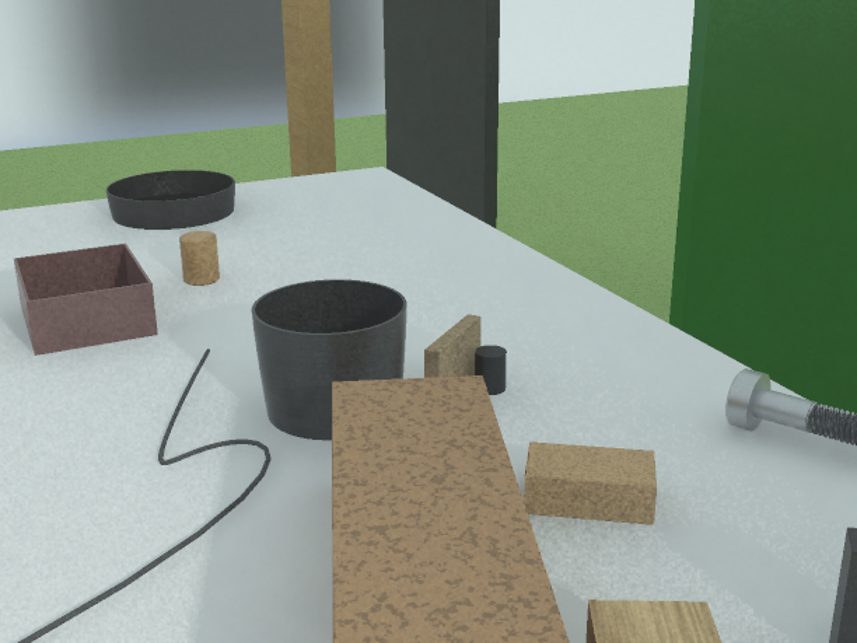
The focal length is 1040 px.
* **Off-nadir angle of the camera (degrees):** 68
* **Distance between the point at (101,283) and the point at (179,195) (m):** 0.326
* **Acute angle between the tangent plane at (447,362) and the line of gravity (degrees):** 0
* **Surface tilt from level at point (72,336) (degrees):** 90
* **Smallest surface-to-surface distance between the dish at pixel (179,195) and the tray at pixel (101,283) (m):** 0.186
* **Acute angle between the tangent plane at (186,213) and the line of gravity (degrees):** 7
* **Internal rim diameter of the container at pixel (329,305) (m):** 0.097
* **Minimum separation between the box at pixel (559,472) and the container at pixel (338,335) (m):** 0.107
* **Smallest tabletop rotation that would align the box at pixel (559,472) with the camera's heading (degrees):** 81
